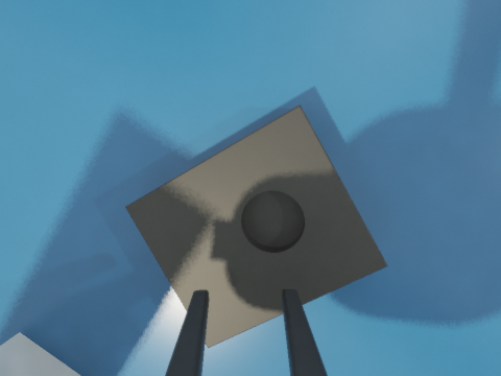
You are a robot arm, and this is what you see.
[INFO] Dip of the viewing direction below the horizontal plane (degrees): 79
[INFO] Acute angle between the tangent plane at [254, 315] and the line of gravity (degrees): 90
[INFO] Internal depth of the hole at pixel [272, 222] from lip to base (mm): 7
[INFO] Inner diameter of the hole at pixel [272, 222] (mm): 23
